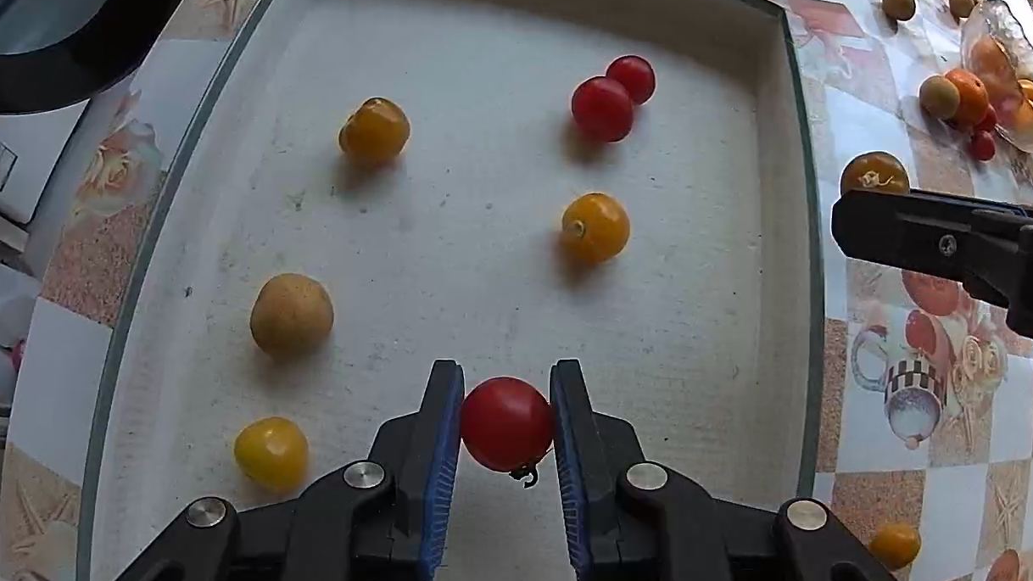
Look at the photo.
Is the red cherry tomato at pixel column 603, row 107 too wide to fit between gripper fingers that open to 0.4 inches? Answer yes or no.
yes
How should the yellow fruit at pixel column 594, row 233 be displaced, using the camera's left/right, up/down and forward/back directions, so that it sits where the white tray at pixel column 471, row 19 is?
1.7 inches left, 3.6 inches up and 1.8 inches forward
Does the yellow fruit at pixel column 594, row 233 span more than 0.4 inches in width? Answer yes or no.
yes
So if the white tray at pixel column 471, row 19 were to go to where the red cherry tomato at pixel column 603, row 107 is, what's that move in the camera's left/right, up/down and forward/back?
1.9 inches right, 1.8 inches down and 1.1 inches back
